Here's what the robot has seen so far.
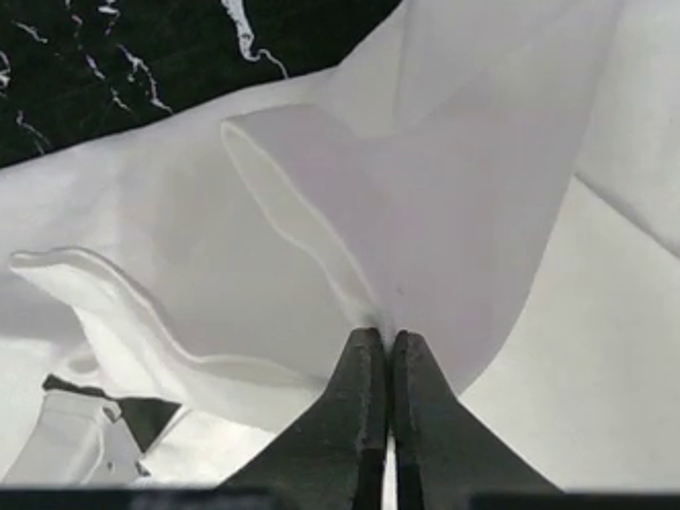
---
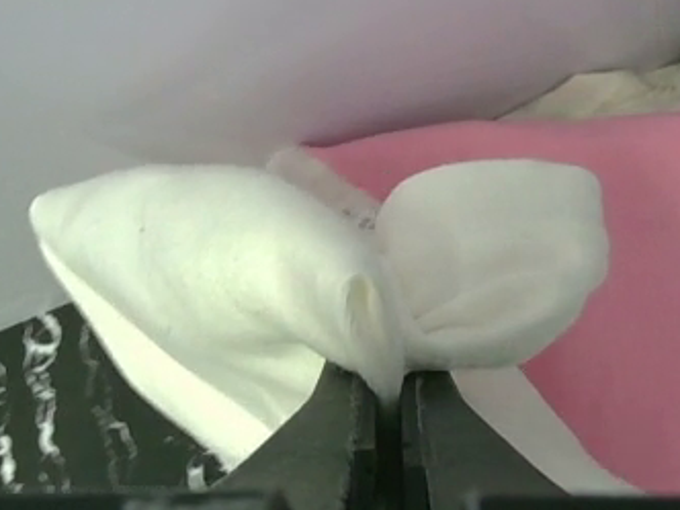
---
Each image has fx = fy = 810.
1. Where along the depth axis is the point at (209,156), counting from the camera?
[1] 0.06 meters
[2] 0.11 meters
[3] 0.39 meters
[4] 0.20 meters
[3] 0.39 meters
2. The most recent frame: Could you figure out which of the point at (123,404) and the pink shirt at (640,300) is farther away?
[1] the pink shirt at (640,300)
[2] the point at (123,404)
[2] the point at (123,404)
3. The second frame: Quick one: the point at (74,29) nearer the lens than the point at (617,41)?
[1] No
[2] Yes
[2] Yes
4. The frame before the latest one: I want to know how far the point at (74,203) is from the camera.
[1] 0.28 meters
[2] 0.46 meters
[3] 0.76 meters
[1] 0.28 meters
